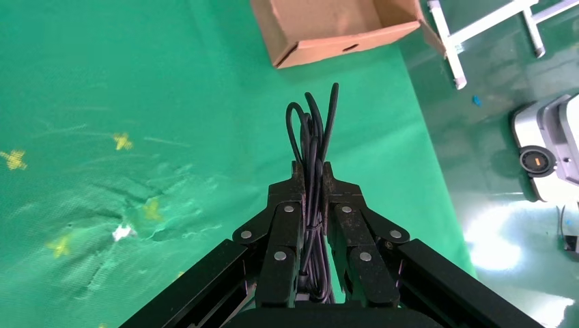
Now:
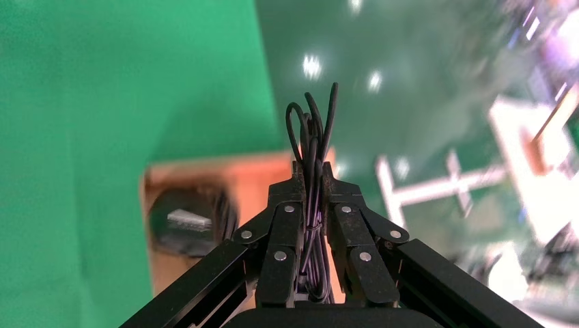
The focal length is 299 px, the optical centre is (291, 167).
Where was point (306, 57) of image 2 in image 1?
out of view
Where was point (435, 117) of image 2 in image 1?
out of view
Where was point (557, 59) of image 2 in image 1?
out of view
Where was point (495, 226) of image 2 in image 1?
out of view
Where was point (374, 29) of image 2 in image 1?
out of view
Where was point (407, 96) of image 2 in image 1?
out of view
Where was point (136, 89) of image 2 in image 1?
out of view
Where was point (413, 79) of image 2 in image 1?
out of view
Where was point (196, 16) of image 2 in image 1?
out of view
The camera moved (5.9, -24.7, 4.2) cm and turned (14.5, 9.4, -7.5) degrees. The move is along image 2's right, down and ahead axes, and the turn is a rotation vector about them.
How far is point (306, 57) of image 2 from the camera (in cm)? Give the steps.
Match in image 1: out of view, so can't triangulate
Depth ≈ 158.1 cm
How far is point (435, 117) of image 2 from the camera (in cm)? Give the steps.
Match in image 1: out of view, so can't triangulate
Depth ≈ 207.6 cm
